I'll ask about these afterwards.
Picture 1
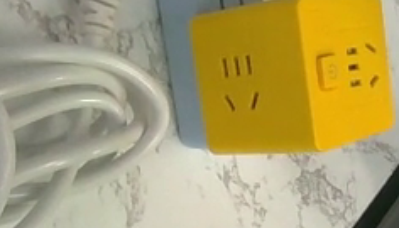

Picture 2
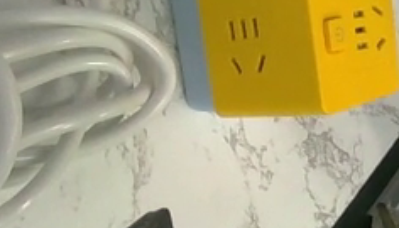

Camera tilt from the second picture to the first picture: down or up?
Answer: up
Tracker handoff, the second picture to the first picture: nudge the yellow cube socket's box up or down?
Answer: down
